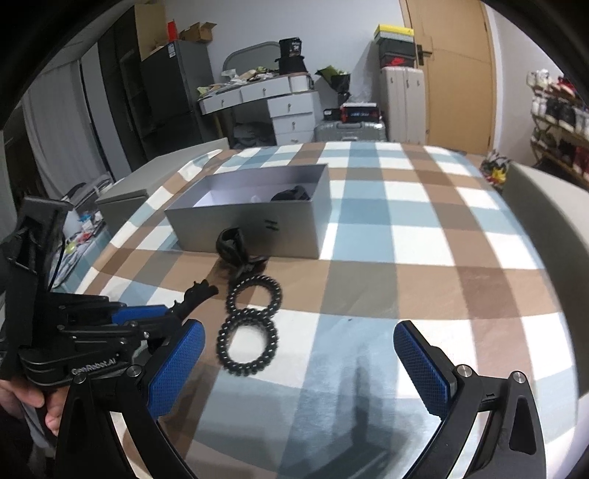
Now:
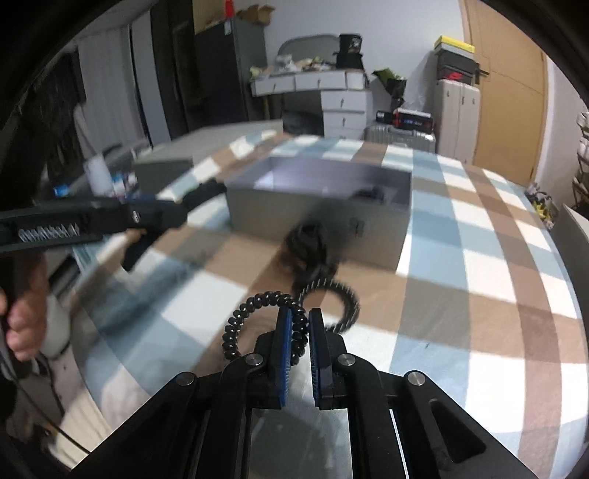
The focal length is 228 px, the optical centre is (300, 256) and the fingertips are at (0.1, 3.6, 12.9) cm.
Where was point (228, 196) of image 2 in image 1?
[170, 219]
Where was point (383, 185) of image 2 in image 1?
[304, 182]
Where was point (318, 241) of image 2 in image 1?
[236, 245]
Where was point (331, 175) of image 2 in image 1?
[261, 182]
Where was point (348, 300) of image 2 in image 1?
[273, 290]
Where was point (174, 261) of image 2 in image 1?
[137, 283]
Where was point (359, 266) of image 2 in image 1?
[284, 259]
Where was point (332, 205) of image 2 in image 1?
[251, 210]
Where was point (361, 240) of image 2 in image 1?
[280, 236]
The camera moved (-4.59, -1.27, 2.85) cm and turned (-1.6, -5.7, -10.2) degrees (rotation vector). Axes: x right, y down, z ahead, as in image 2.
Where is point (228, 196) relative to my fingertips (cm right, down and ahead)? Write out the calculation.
Match in image 1: (170, 219)
Lens distortion: too large to triangulate
Estimated depth: about 22.4 cm
Right of the camera: about -7.5 cm
Down from the camera: about -6.2 cm
Offset = (right, down, depth) - fingertips = (-7.5, -6.2, 22.4) - (0.1, 3.6, 12.9) = (-7.6, -9.8, 9.5) cm
If I closed now, would that point be between the fingertips? no
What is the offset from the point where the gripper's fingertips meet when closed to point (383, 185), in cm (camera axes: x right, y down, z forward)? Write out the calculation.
Match in image 1: (304, 182)
Lens distortion: too large to triangulate
Estimated depth: about 24.0 cm
Right of the camera: about 9.5 cm
Down from the camera: about -8.1 cm
Offset = (right, down, depth) - fingertips = (9.5, -8.1, 24.0) - (0.1, 3.6, 12.9) = (9.4, -11.7, 11.1) cm
If I closed now, would that point be between the fingertips? no
